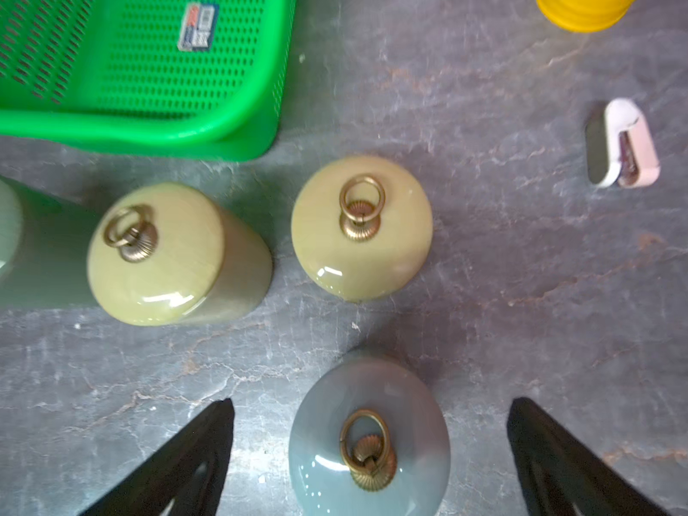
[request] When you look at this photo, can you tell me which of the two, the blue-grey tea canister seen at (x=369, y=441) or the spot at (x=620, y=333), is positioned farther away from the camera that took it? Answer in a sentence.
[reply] Comparing how far the blue-grey tea canister seen at (x=369, y=441) and the spot at (x=620, y=333) are from the camera, the farther is the spot at (x=620, y=333).
